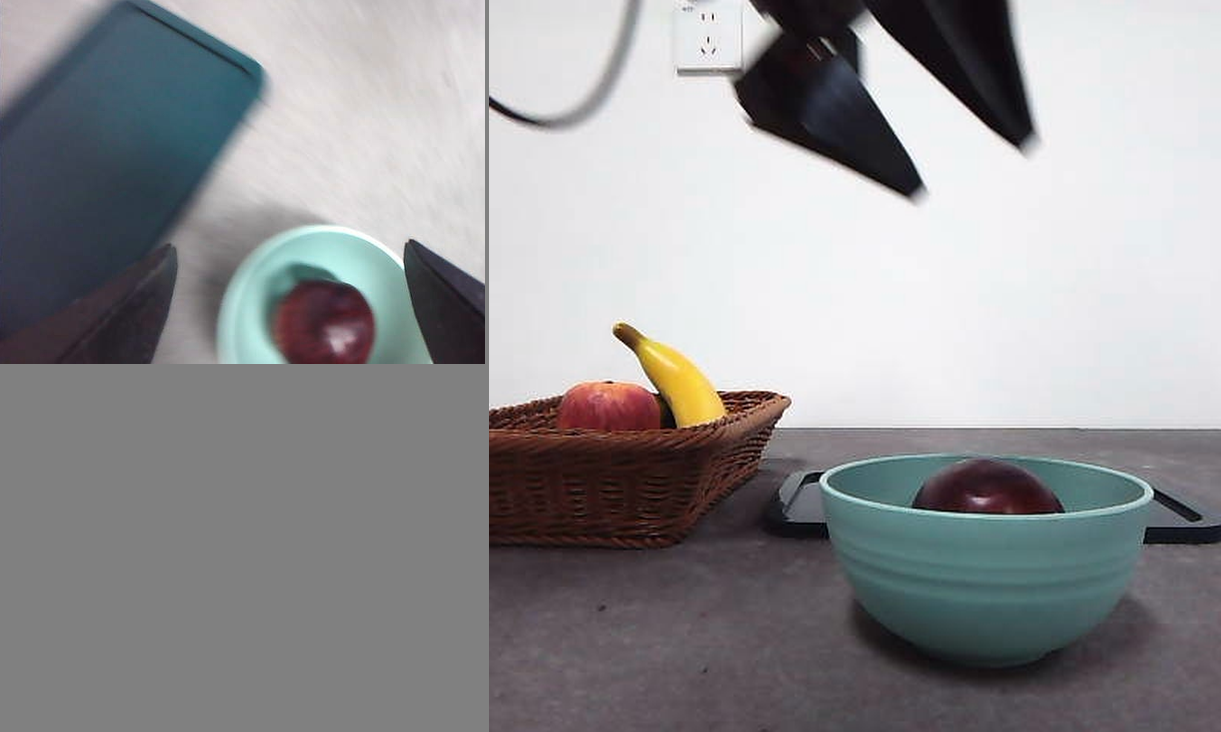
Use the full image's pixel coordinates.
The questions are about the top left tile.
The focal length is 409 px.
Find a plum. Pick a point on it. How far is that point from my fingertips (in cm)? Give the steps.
Where the fingertips would meet: at (295, 253), depth ~ 12.3 cm
Plum: at (323, 327), depth ~ 23.1 cm
Ahead = object depth - fingertip depth = 23.1 - 12.3 = 10.8 cm
Right of the fingertips ~ 1.7 cm
Down from the fingertips ~ 6.7 cm
Straight-line distance = sqrt(ahead**2 + right**2 + down**2) = sqrt(10.8**2 + 1.7**2 + 6.7**2) = 12.8 cm
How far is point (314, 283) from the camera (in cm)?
25.3
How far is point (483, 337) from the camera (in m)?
0.080
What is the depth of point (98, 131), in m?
0.328
